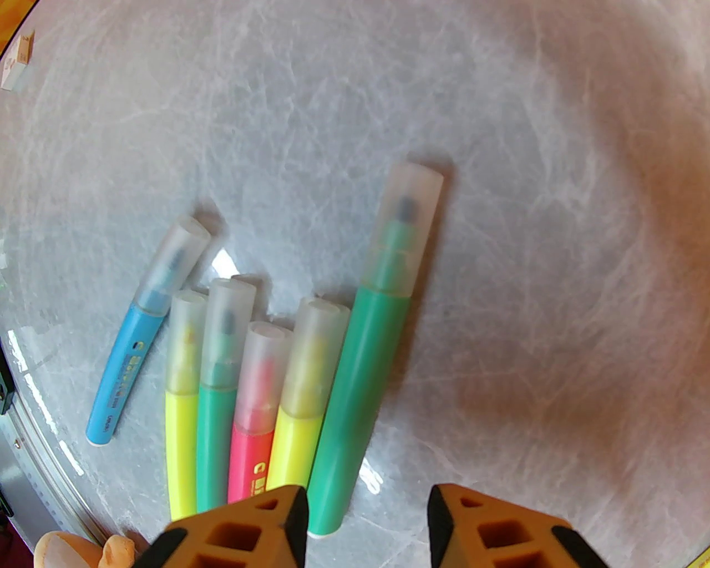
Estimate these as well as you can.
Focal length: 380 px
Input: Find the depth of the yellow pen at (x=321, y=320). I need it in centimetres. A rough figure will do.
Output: about 11 cm
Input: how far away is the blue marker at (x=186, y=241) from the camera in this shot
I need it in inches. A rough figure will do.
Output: about 4 in
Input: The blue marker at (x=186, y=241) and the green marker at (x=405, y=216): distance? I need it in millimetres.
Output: about 71 mm
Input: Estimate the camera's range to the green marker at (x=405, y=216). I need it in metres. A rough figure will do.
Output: about 0.10 m
